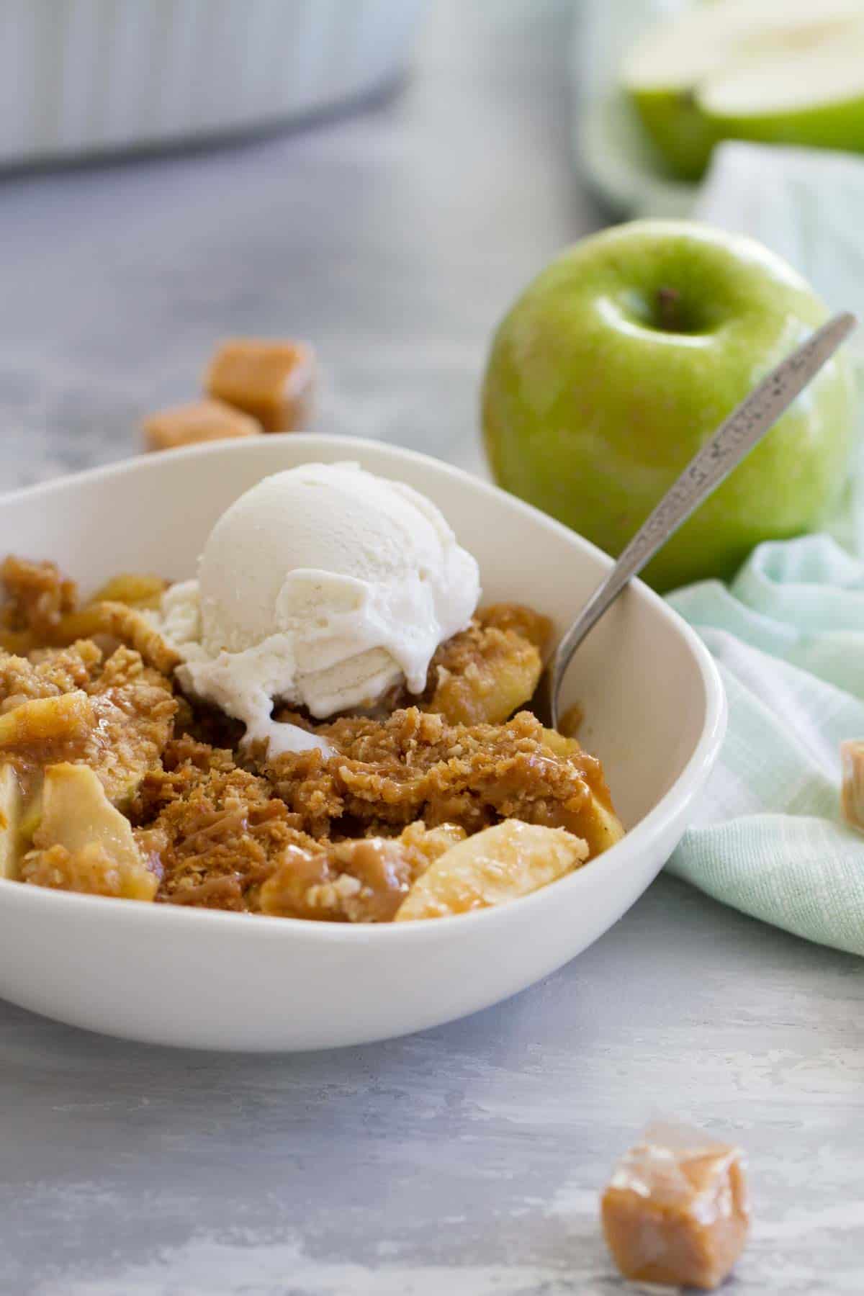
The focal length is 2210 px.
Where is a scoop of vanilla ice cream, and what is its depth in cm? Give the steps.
Pixel: (319, 597)
Opposite edges: (179, 667), (451, 531)
Span in pixels = √((451 - 179)² + (667 - 531)²) = 304 px
Real span ≈ 5.6 cm
Depth = focal length · real span / span in pixels = 2210 · 5.6 / 304 = 40.7 cm
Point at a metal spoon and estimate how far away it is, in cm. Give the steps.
Pixel: (695, 492)
Opposite edges: (531, 705), (846, 312)
Span in pixels = √((846 - 531)² + (705 - 312)²) = 504 px
Real span ≈ 9.5 cm
Depth = focal length · real span / span in pixels = 2210 · 9.5 / 504 = 41.7 cm
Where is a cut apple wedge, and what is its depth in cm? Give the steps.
Pixel: (492, 868)
Opposite edges: (397, 910), (578, 837)
Span in pixels = √((578 - 397)² + (910 - 837)²) = 195 px
Real span ≈ 3.1 cm
Depth = focal length · real span / span in pixels = 2210 · 3.1 / 195 = 35.1 cm
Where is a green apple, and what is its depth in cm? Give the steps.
Pixel: (664, 392)
Opposite edges: (505, 317), (844, 477)
Span in pixels = √((844 - 505)² + (477 - 317)²) = 375 px
Real span ≈ 8.0 cm
Depth = focal length · real span / span in pixels = 2210 · 8.0 / 375 = 47.1 cm
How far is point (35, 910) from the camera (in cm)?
33.5
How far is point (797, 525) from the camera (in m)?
0.479
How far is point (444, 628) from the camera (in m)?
0.410
